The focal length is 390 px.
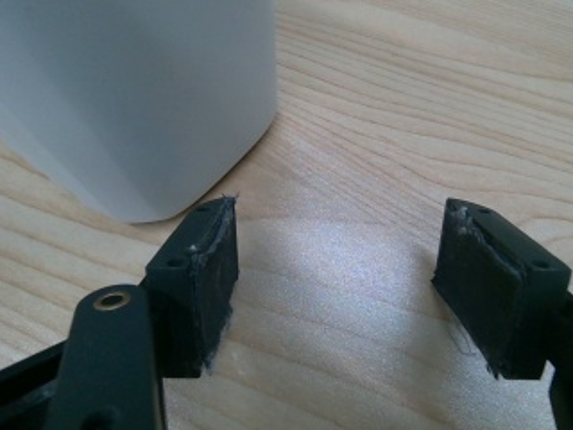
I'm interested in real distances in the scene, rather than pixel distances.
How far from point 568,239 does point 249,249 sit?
0.303ft

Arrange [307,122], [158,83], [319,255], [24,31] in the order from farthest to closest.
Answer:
[307,122] → [319,255] → [158,83] → [24,31]

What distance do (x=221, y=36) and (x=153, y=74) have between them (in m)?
0.019

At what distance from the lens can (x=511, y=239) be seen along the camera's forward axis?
2.91 inches

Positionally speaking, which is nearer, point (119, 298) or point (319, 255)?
point (119, 298)

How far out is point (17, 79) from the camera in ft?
0.214

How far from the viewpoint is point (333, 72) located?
0.145m

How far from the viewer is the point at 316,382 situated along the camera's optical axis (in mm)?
93

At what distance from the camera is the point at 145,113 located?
82 mm

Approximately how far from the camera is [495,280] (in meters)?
0.073

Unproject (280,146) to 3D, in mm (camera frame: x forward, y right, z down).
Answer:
(129, -2, -23)

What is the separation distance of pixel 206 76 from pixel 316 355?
7.2 centimetres

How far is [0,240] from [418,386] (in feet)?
0.400

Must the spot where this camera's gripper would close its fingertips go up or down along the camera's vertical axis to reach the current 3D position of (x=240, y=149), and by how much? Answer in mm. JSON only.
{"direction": "up", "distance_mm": 28}

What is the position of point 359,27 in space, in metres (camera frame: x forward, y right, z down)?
(0.158, 0.030, -0.077)

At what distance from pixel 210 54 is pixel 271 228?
0.162 ft

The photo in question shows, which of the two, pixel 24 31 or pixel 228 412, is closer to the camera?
pixel 24 31

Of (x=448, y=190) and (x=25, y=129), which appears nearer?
(x=25, y=129)

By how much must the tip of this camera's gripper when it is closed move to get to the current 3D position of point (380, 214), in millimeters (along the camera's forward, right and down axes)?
(3, 13, -9)

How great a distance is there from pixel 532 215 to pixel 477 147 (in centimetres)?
2.8

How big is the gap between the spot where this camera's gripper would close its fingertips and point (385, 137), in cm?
4.3

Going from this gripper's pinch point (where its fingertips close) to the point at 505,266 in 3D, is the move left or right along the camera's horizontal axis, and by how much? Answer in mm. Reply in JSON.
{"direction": "right", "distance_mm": 26}

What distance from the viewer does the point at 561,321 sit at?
0.065m

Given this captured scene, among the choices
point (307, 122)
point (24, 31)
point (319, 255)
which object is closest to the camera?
point (24, 31)

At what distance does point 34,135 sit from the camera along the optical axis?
78mm

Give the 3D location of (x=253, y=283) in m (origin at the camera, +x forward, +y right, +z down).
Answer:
(0.106, -0.009, 0.019)

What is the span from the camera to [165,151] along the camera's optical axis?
0.303ft
